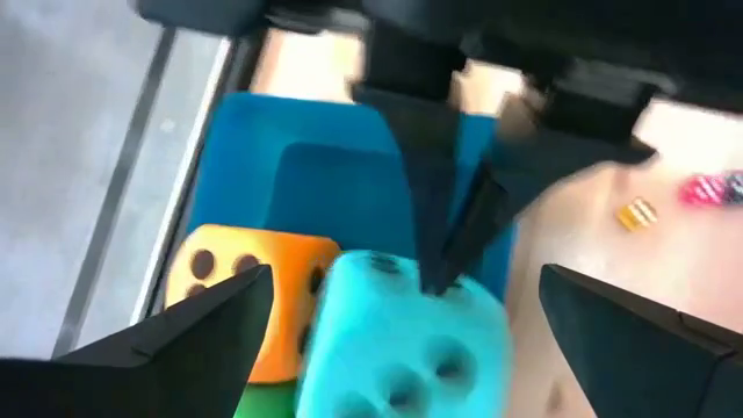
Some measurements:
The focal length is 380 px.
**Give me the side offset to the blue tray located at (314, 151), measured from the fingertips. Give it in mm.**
left 57

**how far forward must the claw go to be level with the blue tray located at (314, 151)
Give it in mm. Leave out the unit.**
185

